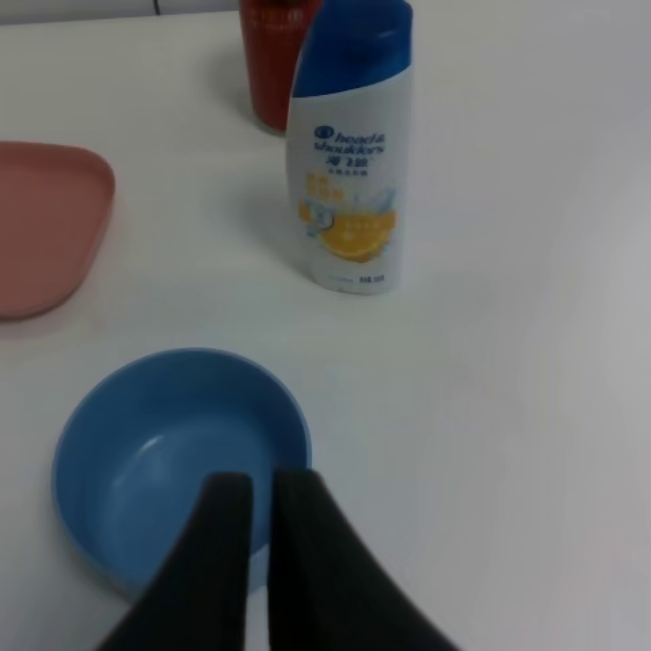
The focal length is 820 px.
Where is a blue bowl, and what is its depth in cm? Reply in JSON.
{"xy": [178, 417], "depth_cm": 41.2}
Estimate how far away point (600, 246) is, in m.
0.472
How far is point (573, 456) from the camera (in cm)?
39.7
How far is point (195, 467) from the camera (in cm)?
40.4
